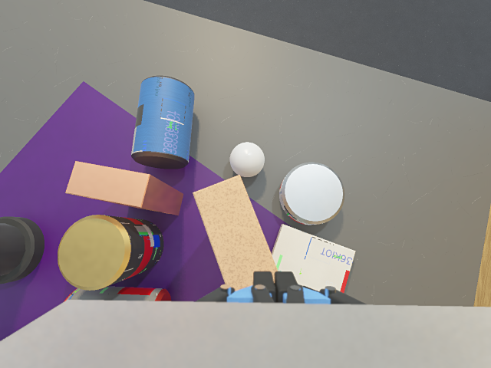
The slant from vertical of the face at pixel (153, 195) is 0 deg.
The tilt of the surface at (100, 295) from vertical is 30 deg.
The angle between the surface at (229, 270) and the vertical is 90 deg.
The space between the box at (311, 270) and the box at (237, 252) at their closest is 0.4 cm.
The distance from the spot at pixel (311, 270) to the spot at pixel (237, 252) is 21.4 cm.
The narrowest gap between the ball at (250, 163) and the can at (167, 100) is 5.7 cm.
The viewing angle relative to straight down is 11 deg.
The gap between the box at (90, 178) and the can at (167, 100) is 2.7 cm.
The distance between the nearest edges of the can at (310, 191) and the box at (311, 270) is 1.0 cm.
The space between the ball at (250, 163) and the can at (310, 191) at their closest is 3.4 cm.
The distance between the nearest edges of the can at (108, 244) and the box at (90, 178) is 1.4 cm.
